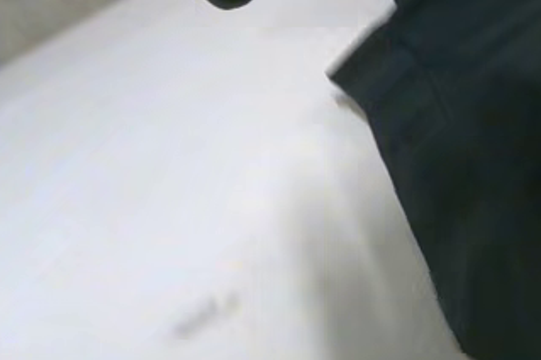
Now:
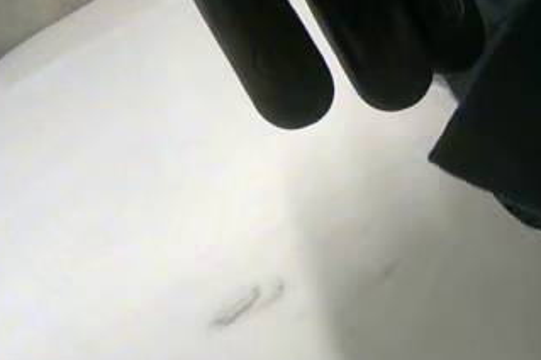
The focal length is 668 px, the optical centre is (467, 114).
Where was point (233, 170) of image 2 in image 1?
[194, 200]
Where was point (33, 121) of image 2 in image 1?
[2, 153]
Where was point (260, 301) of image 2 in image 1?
[217, 314]
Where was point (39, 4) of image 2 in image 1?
[6, 38]
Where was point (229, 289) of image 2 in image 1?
[190, 303]
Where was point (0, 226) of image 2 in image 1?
out of view
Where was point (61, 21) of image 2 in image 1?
[28, 54]
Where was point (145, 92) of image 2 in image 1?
[112, 127]
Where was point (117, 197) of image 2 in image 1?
[88, 225]
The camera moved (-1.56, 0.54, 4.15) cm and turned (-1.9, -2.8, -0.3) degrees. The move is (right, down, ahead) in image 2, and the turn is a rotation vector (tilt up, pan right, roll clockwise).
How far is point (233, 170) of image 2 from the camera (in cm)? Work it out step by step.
In image 1: (194, 200)
Lens distortion: small
Without the rotation = (194, 200) rotated by (1.9, 2.8, 0.3) degrees = (232, 175)
Shift in y = 175 - 170 = 5 px, too small to triangulate
Estimated depth: about 28.1 cm
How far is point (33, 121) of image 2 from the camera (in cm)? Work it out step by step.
In image 1: (2, 153)
Lens distortion: too large to triangulate
Estimated depth: about 45.2 cm
